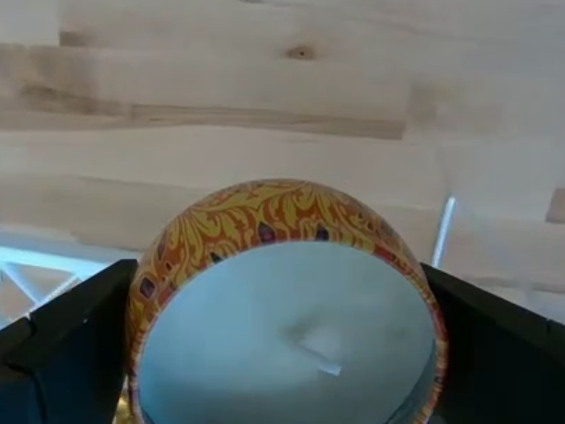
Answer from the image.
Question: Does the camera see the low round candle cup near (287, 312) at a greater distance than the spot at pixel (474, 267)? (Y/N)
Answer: N

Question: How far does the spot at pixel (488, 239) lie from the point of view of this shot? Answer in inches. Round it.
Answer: 13 inches

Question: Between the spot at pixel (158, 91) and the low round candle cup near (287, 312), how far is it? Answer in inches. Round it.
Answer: 10 inches

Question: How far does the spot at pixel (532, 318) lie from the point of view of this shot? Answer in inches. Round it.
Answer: 3 inches

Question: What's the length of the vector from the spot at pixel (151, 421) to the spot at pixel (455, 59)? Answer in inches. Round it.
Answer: 11 inches

